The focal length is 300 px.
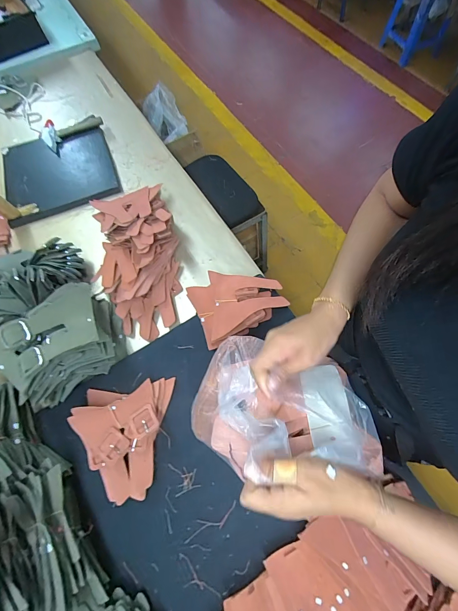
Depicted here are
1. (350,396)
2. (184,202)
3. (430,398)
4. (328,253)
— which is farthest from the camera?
(328,253)

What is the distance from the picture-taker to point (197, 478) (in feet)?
1.917

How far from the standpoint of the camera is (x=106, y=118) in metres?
0.973

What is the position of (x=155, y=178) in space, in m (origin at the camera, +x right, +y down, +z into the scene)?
(-0.211, -0.379, 0.879)

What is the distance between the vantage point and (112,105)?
99.4cm

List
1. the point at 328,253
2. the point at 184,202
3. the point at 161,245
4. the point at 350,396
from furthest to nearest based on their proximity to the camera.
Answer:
the point at 328,253 → the point at 184,202 → the point at 161,245 → the point at 350,396

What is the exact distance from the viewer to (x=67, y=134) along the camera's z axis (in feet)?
3.093

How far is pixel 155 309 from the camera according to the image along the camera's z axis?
2.347 ft

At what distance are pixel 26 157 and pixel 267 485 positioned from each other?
1.096 meters

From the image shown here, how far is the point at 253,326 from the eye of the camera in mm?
646

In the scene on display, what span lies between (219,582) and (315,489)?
1.202ft

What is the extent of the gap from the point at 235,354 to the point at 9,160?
0.976 meters

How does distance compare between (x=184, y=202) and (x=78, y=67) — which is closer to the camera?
(x=184, y=202)

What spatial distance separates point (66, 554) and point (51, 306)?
1.258 ft

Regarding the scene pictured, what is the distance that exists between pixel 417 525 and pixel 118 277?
65.7 centimetres

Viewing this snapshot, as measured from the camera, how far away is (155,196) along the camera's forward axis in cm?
84.0

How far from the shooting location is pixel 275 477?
30.9 cm

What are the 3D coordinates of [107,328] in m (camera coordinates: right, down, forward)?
(-0.257, 0.044, 0.682)

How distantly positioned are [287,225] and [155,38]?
1.741m

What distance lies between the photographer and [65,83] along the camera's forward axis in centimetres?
104.9

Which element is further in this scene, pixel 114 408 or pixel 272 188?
pixel 272 188

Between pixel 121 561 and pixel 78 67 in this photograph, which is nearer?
pixel 121 561

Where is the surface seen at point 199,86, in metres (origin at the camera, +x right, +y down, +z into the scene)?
(-0.196, -1.507, 1.971)
